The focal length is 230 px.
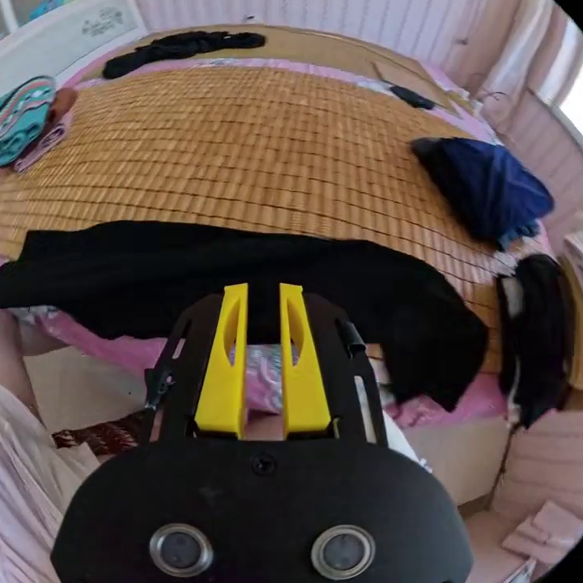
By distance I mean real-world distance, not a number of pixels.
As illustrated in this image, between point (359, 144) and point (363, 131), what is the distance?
2.62 inches

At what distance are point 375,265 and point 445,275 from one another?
152 mm

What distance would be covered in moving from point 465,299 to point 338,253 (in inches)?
10.36

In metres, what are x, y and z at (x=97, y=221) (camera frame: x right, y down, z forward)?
(-0.344, -0.126, 0.298)

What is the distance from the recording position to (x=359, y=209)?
0.373 meters

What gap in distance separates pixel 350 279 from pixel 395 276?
7.8 centimetres

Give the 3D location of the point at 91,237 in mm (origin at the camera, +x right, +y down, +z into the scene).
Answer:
(-338, -92, 284)

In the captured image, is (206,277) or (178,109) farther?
(178,109)

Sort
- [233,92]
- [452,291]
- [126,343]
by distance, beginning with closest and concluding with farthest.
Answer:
[126,343] → [452,291] → [233,92]

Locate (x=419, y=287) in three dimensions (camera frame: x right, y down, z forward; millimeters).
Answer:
(204, -5, 331)

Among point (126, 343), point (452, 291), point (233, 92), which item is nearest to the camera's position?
point (126, 343)

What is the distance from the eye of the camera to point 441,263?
366mm

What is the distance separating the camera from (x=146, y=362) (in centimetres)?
26.4

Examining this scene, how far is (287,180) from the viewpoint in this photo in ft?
1.231

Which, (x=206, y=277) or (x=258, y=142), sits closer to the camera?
(x=206, y=277)

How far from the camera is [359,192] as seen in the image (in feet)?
1.279

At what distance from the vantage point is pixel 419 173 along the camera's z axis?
44.3 cm

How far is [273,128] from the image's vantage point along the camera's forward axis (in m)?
0.426

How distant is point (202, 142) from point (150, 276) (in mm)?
316

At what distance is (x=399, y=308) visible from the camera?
0.318m

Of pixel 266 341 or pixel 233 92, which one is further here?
pixel 233 92

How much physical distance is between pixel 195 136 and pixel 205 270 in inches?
13.15

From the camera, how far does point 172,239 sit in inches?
12.05
